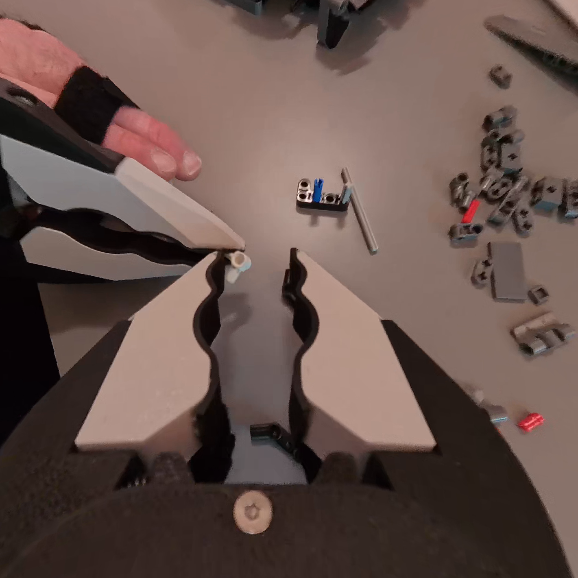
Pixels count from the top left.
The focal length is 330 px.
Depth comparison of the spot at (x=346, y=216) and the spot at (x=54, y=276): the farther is the spot at (x=346, y=216).
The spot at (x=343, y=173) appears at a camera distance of two hundred six millimetres.
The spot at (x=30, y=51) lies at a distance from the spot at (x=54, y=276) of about one hundred two millimetres.
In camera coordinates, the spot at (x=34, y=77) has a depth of one hundred thirty-two millimetres.
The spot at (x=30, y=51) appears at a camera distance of one hundred thirty-three millimetres.
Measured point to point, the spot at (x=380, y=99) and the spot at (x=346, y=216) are eighty-eight millimetres apart.
